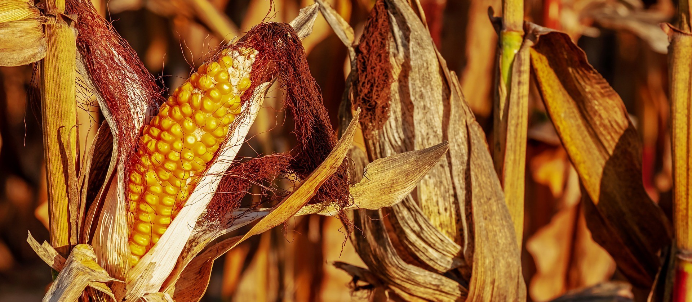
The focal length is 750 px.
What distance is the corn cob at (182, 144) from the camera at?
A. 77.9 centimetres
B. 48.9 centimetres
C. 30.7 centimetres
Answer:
B. 48.9 centimetres
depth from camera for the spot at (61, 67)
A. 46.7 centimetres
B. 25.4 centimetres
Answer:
A. 46.7 centimetres
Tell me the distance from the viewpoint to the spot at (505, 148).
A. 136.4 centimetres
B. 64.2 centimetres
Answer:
B. 64.2 centimetres
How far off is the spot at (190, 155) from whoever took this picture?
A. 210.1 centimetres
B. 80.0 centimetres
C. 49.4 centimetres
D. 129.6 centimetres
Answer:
C. 49.4 centimetres
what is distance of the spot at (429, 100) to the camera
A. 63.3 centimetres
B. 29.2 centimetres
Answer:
A. 63.3 centimetres
